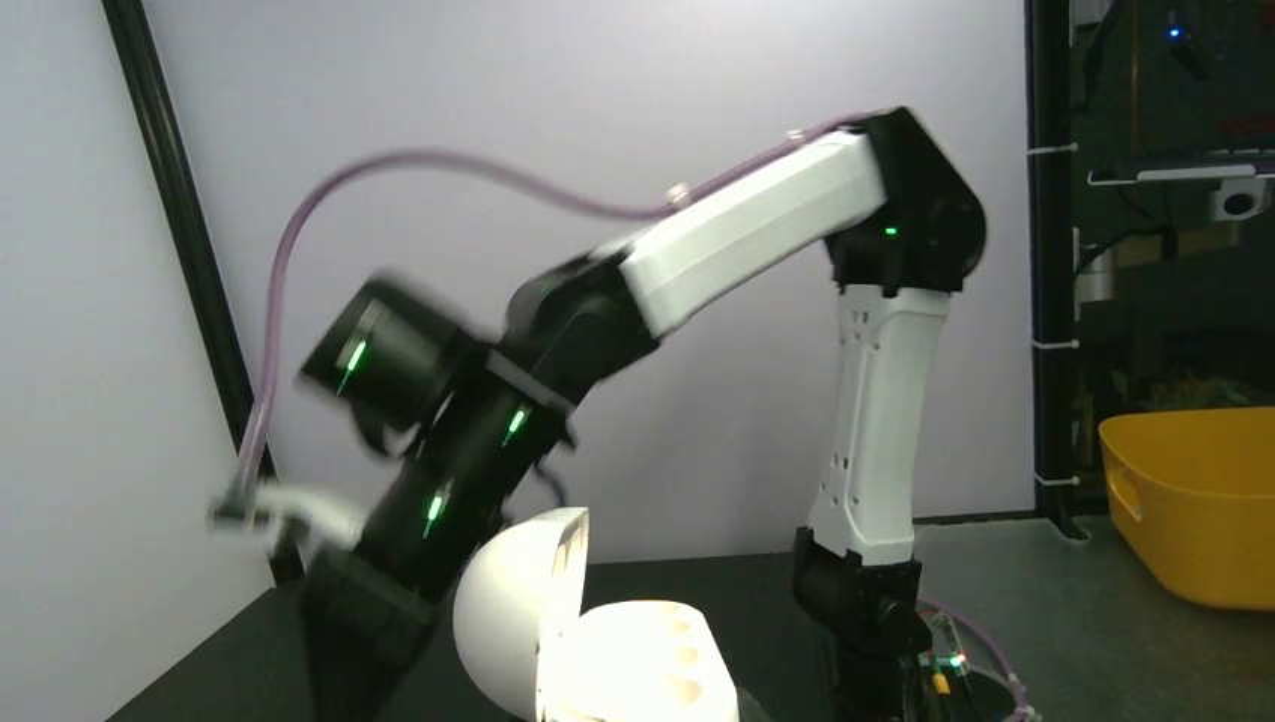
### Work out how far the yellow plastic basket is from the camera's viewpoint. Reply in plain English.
That's 21.3 inches.

